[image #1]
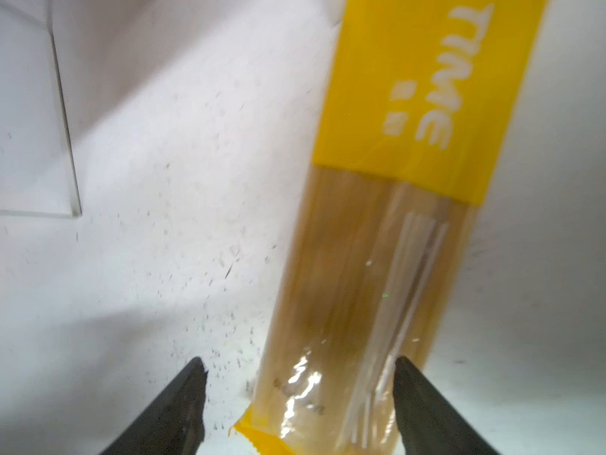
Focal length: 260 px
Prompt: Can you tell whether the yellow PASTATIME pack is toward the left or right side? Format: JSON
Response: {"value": "right"}

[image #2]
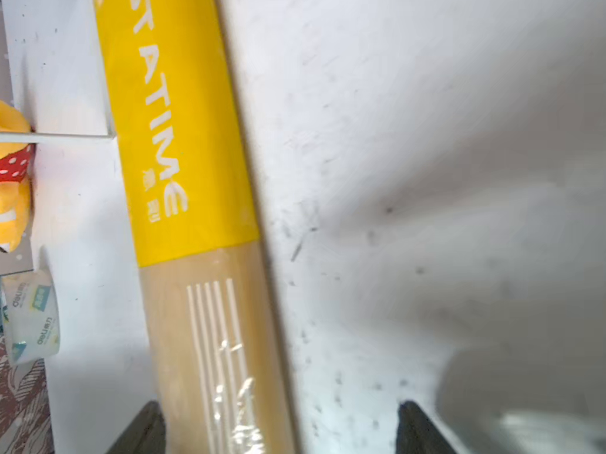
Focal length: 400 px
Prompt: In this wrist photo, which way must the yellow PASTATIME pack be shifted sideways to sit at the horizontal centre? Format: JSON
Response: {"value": "right"}

